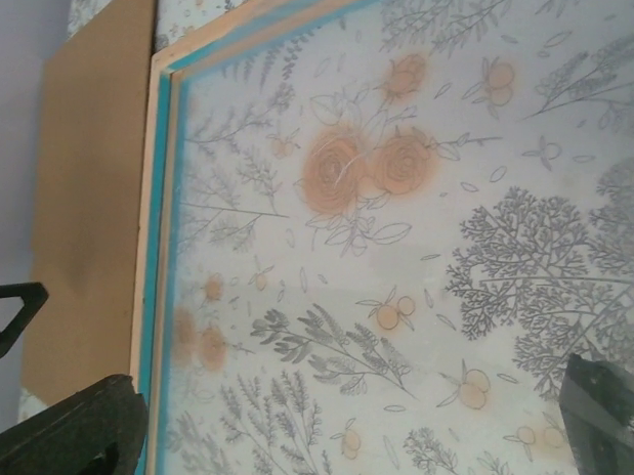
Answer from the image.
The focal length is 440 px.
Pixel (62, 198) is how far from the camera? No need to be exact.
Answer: 50 cm
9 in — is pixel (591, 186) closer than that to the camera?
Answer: yes
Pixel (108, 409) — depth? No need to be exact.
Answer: 8 cm
